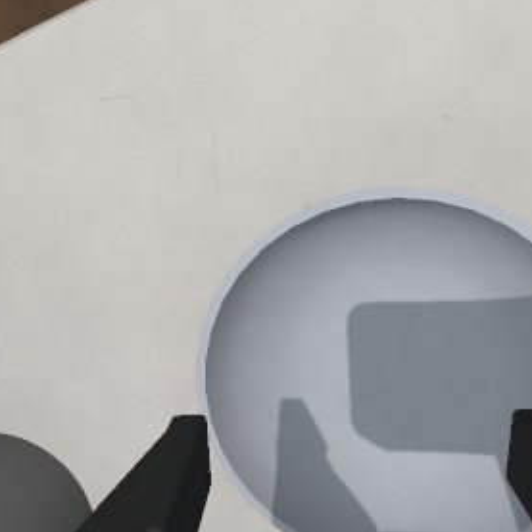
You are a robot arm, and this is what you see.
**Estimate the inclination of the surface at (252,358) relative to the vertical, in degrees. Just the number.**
44

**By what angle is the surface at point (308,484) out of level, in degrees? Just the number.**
51

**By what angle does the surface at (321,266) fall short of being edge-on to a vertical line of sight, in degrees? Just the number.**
53

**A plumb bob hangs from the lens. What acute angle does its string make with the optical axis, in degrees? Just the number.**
18

